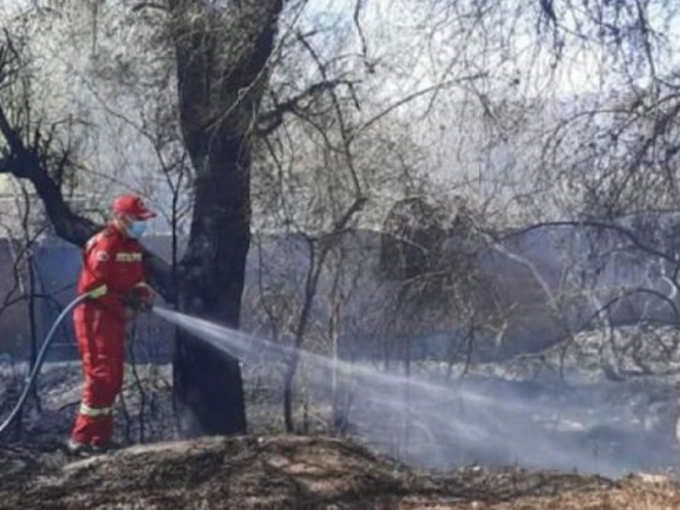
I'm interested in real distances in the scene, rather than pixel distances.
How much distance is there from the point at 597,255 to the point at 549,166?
1.27m

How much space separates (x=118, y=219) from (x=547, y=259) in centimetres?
585

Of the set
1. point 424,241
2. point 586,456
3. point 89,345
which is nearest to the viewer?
point 89,345

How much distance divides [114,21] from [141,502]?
5359mm

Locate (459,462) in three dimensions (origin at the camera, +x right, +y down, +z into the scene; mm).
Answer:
(1169, 2042, 12493)

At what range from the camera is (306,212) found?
11.2 m

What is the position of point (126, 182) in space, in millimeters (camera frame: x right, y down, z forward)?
(-2207, -755, 12890)

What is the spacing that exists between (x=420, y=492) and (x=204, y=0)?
4321mm

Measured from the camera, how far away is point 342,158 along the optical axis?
10.7m

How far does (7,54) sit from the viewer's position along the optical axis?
434 inches

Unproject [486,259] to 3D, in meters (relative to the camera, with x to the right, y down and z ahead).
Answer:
(1.33, 0.04, 11.60)

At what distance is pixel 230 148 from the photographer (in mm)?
10005

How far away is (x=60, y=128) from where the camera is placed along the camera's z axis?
12.3m

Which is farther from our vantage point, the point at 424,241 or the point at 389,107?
the point at 424,241

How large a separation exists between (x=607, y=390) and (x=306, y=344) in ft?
13.1

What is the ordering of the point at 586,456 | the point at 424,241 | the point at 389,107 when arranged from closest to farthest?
the point at 389,107, the point at 424,241, the point at 586,456

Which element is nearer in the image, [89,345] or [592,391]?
[89,345]

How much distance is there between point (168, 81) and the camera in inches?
419

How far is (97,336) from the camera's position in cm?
774

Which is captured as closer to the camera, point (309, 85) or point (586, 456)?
point (309, 85)

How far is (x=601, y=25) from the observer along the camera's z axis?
10.1m

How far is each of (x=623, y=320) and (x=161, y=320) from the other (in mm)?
5081

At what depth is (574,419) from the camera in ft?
47.1
